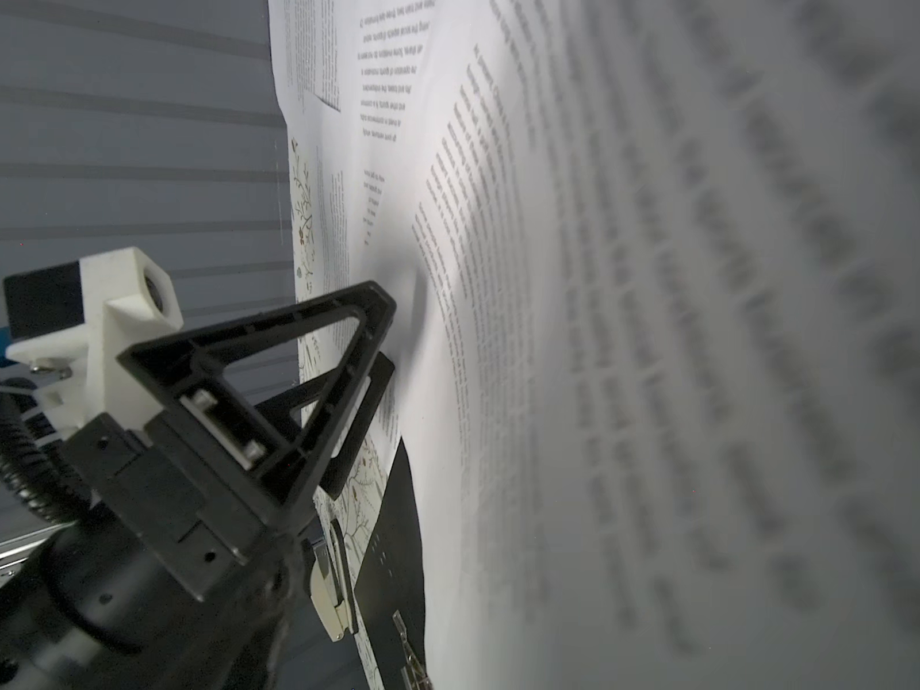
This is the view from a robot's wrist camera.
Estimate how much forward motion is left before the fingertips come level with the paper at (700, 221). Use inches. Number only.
0.6

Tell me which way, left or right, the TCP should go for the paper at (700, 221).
right

